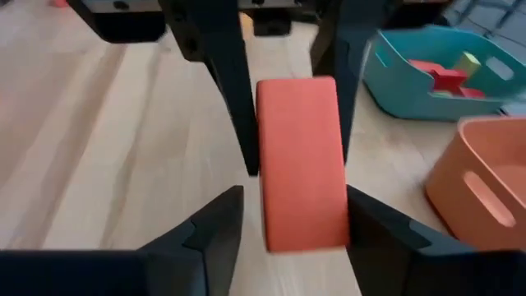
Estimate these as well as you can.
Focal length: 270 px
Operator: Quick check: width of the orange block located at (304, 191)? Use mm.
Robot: 29 millimetres
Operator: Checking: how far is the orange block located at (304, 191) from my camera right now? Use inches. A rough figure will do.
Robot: About 4 inches from the camera.
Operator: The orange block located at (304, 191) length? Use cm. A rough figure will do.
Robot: 6 centimetres, roughly.
